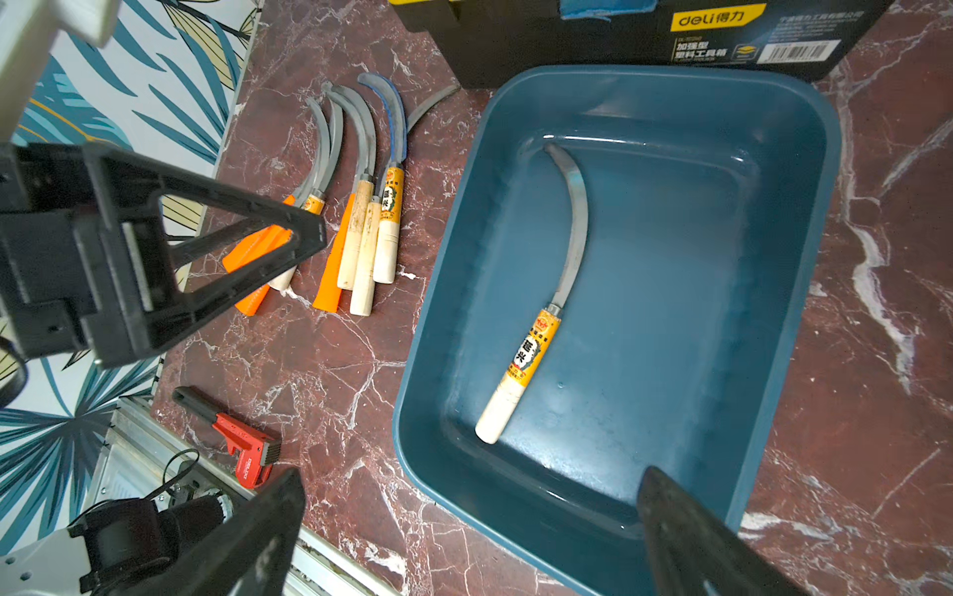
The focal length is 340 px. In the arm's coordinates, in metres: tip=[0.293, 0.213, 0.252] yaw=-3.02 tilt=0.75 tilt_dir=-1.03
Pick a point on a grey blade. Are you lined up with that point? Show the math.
Grey blade: pixel (567, 164)
Going straight down, the gripper lands at: (558, 405)
Error right in the image ≈ 0.021 m
Error up in the image ≈ 0.214 m
Image right, in the arm's axes = (cos(yaw), sin(yaw)) = (cos(-3.02), sin(-3.02)) = (-0.993, -0.121)
Image up, in the arm's axes = (-sin(yaw), cos(yaw)) = (0.121, -0.993)
Move = error right × image right + error up × image up = 0.021 × (-0.993, -0.121) + 0.214 × (0.121, -0.993) = (0.005, -0.215) m
Target = tip + move = (0.293, 0.213) + (0.005, -0.215) = (0.298, -0.002) m
Distance to move = √(0.005² + (-0.215)²) = 0.215 m
Lined up (within 0.02 m)? 0.215 ≥ 0.02, so no
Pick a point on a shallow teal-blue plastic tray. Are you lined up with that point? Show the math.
Shallow teal-blue plastic tray: pixel (706, 154)
Going straight down, the gripper lands at: (558, 405)
Error right in the image ≈ 0.135 m
Error up in the image ≈ 0.200 m
Image right, in the arm's axes = (cos(yaw), sin(yaw)) = (cos(-3.02), sin(-3.02)) = (-0.993, -0.121)
Image up, in the arm's axes = (-sin(yaw), cos(yaw)) = (0.121, -0.993)
Move = error right × image right + error up × image up = 0.135 × (-0.993, -0.121) + 0.200 × (0.121, -0.993) = (-0.110, -0.215) m
Target = tip + move = (0.293, 0.213) + (-0.110, -0.215) = (0.183, -0.002) m
Distance to move = √((-0.110)² + (-0.215)²) = 0.242 m
Lined up (within 0.02 m)? 0.242 ≥ 0.02, so no
